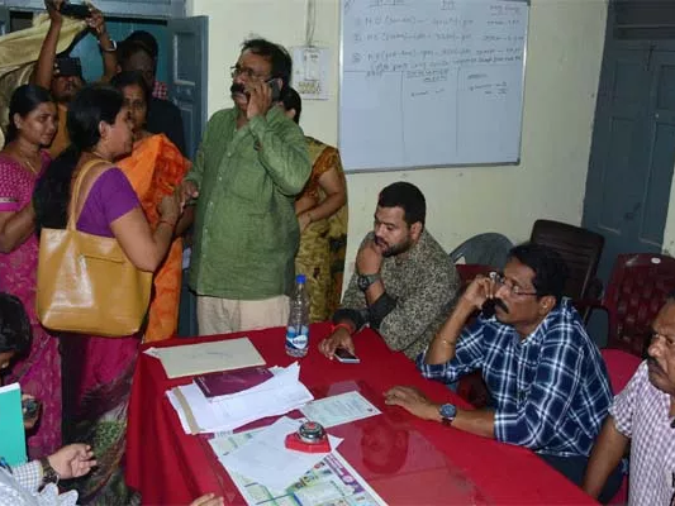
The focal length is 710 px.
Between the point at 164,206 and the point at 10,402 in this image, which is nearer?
the point at 10,402

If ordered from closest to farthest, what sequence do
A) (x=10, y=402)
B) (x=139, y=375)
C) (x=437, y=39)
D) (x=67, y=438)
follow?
(x=10, y=402), (x=139, y=375), (x=67, y=438), (x=437, y=39)

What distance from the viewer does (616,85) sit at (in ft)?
16.0

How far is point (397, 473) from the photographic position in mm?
1691

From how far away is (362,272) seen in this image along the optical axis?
9.19 ft

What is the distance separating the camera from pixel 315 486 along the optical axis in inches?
63.8

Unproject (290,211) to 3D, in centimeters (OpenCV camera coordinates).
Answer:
(-20, -17, 299)

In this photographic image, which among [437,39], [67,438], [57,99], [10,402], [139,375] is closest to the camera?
[10,402]

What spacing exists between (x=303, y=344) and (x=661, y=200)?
3052 mm

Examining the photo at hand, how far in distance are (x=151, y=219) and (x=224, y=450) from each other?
4.45 ft

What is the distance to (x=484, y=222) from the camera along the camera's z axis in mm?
5026

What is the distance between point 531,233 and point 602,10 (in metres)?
1.60

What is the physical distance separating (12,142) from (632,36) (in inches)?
153

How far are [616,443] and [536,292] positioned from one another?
0.48 m

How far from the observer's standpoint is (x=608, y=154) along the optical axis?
16.3 feet

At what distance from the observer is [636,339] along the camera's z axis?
12.0ft

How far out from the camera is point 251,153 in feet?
9.34

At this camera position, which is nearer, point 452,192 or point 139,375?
point 139,375

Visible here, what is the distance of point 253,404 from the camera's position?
1.99m

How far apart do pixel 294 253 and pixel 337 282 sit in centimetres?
83

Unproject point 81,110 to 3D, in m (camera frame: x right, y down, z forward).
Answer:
(-0.86, -0.48, 2.37)

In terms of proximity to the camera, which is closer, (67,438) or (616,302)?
(67,438)

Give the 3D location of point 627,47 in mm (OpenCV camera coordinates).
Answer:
(1913, -1358, 4739)
